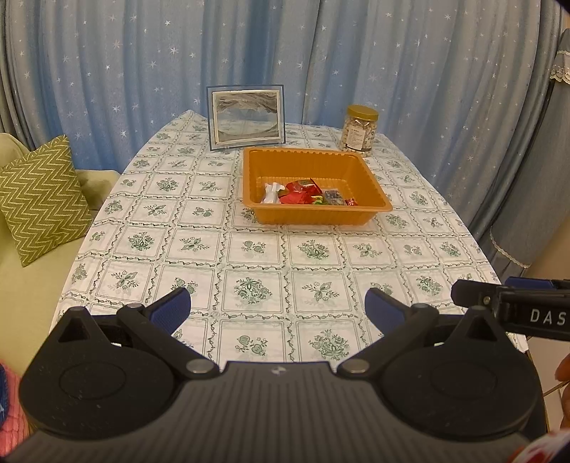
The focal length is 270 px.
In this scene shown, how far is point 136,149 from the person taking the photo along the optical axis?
96.5 centimetres

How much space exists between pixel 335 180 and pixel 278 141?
0.703ft

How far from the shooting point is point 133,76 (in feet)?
2.50

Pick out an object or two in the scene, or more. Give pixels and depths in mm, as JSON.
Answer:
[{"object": "counter", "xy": [249, 256], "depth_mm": 421}, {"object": "orange tray", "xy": [320, 213], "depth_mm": 462}]

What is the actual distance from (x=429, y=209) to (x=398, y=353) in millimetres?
611

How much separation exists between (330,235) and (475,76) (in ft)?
3.46

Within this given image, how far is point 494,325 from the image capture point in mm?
64

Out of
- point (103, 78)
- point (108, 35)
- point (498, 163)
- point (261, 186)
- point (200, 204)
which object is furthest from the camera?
point (498, 163)

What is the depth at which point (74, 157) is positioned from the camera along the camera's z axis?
92.9 centimetres

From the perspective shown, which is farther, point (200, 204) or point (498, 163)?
point (498, 163)

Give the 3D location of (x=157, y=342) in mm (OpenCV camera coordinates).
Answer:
(-36, 35, 68)

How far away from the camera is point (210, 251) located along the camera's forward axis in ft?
1.38

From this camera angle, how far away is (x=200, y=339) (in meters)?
0.30

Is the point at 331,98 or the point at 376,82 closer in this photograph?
the point at 376,82

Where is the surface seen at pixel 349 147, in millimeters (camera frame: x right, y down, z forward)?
(209, -225, 732)

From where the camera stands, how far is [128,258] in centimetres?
38.6

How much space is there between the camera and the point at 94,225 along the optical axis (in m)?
0.44

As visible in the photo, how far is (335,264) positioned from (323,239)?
0.198ft
